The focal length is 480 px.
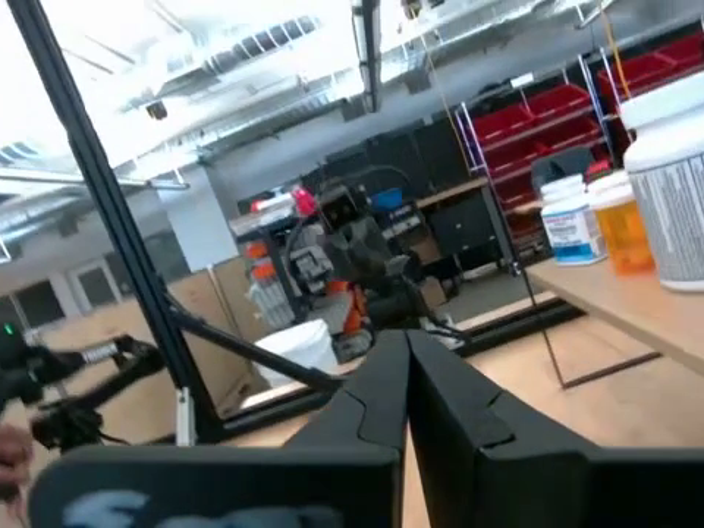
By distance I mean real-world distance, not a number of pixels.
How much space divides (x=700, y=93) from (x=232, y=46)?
4103mm

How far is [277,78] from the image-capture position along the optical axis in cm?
458.0

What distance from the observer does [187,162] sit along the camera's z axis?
488.4 cm

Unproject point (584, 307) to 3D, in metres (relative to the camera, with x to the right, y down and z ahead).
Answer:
(0.184, 0.034, 0.372)

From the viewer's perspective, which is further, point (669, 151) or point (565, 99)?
point (565, 99)

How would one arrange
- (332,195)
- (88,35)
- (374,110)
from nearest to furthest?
(332,195), (88,35), (374,110)

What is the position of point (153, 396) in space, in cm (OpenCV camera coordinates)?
(-111.8, 74.7, 267.4)

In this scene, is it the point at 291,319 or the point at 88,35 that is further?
the point at 88,35

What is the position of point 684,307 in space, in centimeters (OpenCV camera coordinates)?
(20.5, 2.7, 28.8)

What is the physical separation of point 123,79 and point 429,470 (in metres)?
4.55

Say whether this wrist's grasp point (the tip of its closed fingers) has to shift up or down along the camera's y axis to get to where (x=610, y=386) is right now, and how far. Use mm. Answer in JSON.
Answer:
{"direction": "down", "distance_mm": 113}

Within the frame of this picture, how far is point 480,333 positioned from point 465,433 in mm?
740

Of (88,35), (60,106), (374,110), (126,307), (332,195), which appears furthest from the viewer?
(374,110)

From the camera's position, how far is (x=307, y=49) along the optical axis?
4.16 meters

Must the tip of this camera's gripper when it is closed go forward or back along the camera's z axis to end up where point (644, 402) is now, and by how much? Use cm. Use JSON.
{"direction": "forward", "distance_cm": 34.6}

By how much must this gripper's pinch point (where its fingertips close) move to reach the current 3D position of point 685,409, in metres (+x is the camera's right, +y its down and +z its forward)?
(0.291, 0.113, 0.314)

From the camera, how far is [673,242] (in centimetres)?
29.9

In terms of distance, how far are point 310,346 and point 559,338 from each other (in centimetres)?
179.6

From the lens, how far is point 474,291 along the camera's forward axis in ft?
13.52

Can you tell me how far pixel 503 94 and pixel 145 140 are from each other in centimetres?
340.7

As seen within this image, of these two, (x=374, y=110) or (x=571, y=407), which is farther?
(x=374, y=110)

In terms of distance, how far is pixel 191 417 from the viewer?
74.8 cm

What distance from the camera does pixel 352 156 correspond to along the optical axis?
186.33 inches

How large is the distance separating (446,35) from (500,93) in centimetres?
75.8

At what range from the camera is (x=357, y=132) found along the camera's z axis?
4730 millimetres

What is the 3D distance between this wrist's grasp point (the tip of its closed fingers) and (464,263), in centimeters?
438.8

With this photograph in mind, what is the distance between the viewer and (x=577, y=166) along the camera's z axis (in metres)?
3.29
